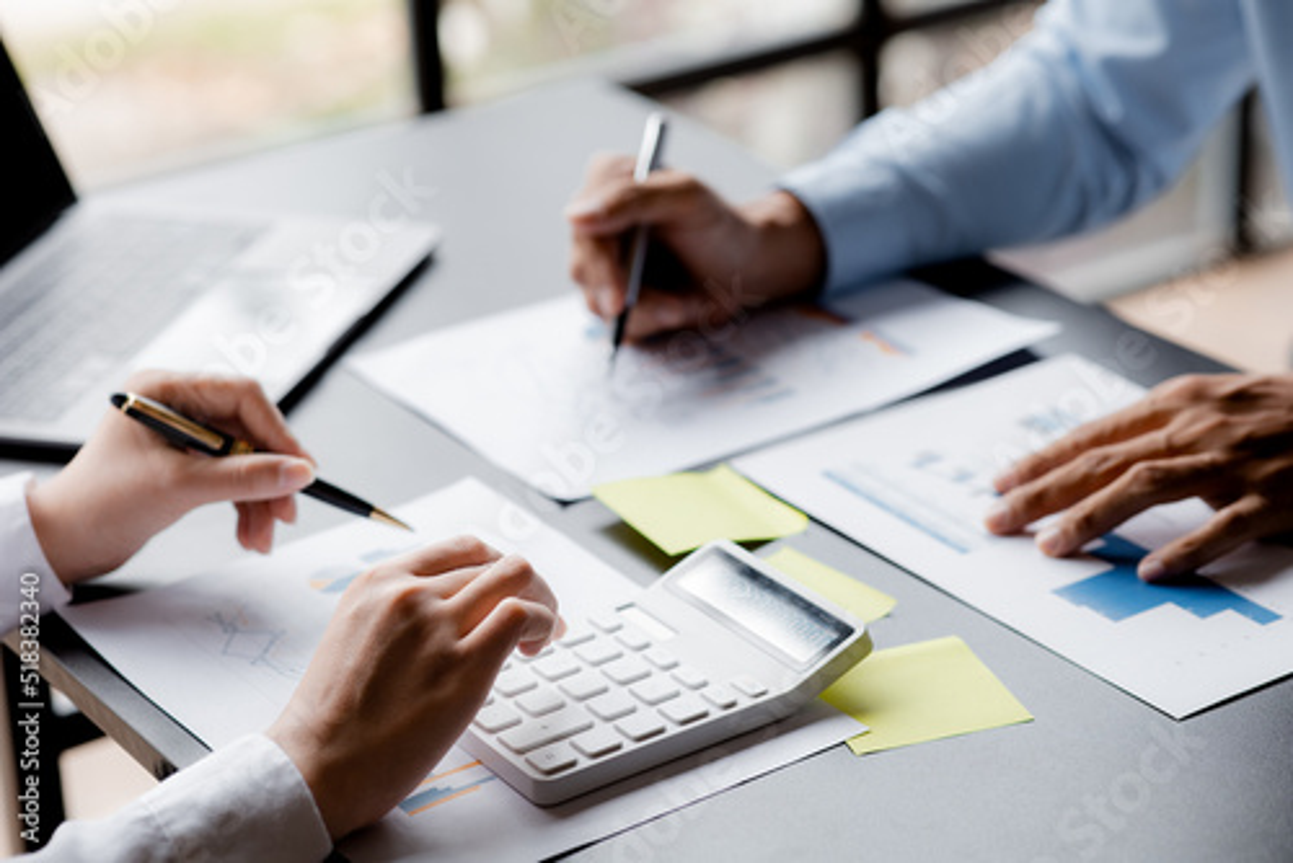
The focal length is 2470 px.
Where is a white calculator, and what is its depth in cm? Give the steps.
Pixel: (663, 678)
Edges: (471, 750), (833, 605)
Size in the image = √((833 - 471)² + (750 - 605)²) = 390 px
Physical size ≈ 13.8 cm
Depth = focal length × physical size / size in the image = 2470 × 13.8 / 390 = 87.4 cm
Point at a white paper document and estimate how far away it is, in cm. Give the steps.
Pixel: (678, 381)
Edges: (368, 381), (1056, 329)
Size in the image = √((1056 - 368)² + (381 - 329)²) = 690 px
Physical size ≈ 30.7 cm
Depth = focal length × physical size / size in the image = 2470 × 30.7 / 690 = 109.9 cm
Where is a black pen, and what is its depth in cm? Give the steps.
Pixel: (234, 445)
Edges: (112, 396), (412, 528)
Size in the image = √((412 - 112)² + (528 - 396)²) = 328 px
Physical size ≈ 12.8 cm
Depth = focal length × physical size / size in the image = 2470 × 12.8 / 328 = 96.4 cm
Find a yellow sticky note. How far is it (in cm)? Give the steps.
Pixel: (921, 696)
Edges: (826, 698), (1009, 693)
Size in the image = √((1009 - 826)² + (698 - 693)²) = 183 px
Physical size ≈ 6.5 cm
Depth = focal length × physical size / size in the image = 2470 × 6.5 / 183 = 87.7 cm
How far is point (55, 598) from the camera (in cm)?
94.7
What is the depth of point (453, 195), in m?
1.30
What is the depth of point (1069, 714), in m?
0.86
